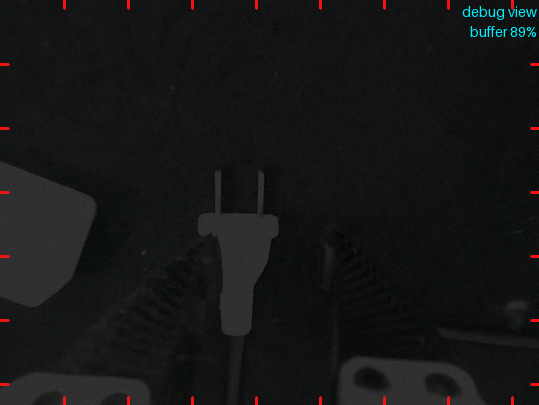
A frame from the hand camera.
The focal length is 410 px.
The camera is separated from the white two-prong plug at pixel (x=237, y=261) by 4.8 inches.
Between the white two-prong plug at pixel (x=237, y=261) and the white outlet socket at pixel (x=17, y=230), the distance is 2.4 inches.
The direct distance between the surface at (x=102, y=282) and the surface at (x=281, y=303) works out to 2.3 inches.
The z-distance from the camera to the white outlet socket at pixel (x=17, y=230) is 4.5 inches.
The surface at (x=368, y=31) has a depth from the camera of 4.7 inches.
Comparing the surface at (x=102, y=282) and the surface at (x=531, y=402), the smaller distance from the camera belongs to the surface at (x=102, y=282).
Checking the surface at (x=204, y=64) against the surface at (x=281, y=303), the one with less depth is the surface at (x=204, y=64).
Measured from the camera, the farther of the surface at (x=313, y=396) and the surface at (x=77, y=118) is the surface at (x=313, y=396).
